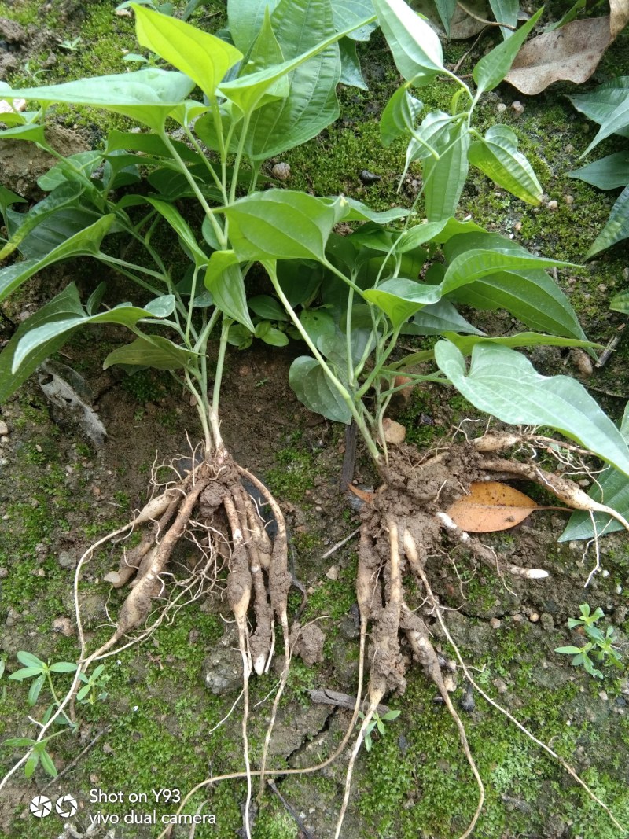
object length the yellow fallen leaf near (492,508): 0.070 metres
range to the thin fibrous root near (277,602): 0.325 metres
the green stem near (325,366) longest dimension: 0.115 metres
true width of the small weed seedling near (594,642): 0.032 metres
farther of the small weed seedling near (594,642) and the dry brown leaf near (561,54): The dry brown leaf
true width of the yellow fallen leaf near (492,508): 0.029 metres
